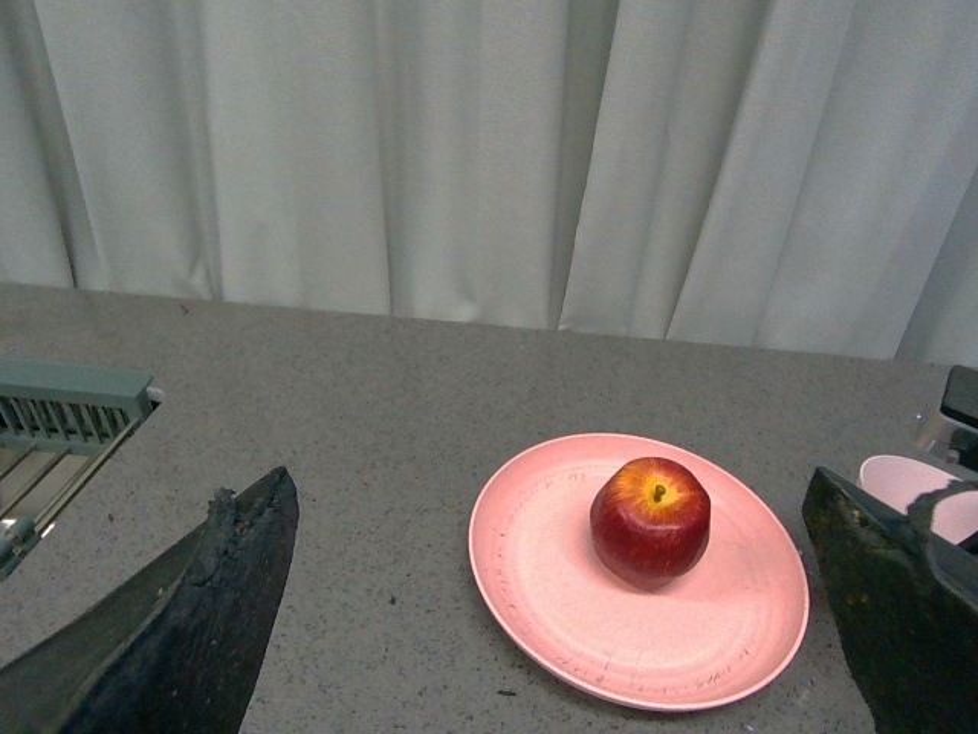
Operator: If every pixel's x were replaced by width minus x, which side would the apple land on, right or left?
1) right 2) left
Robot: 2) left
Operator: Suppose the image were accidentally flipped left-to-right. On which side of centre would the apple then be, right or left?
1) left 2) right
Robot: 1) left
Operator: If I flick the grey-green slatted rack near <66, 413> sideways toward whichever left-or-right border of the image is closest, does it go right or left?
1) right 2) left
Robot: 2) left
